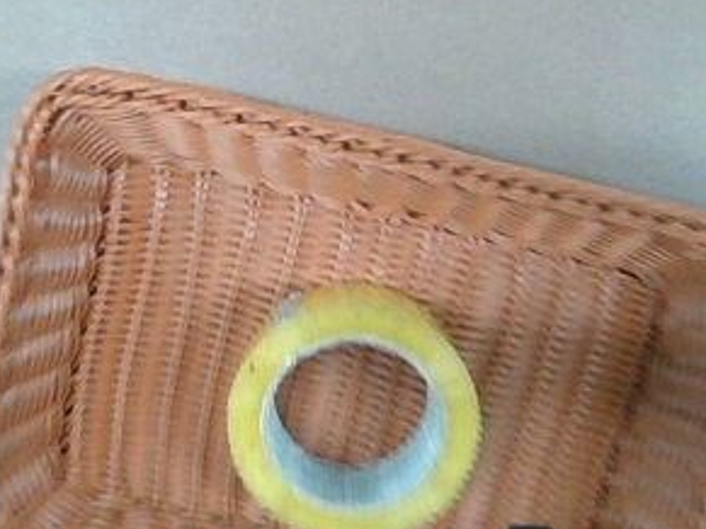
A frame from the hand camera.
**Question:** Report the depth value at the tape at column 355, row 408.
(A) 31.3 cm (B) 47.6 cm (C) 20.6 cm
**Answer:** (B)

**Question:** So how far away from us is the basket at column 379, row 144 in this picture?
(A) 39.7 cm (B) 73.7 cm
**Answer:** (A)

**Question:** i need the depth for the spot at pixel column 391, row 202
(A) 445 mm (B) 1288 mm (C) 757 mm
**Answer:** (A)

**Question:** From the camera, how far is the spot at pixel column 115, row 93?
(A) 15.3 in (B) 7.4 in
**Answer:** (A)

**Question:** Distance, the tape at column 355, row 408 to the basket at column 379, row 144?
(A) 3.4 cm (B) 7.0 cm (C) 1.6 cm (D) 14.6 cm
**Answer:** (D)

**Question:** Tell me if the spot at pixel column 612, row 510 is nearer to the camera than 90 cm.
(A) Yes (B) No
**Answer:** (A)

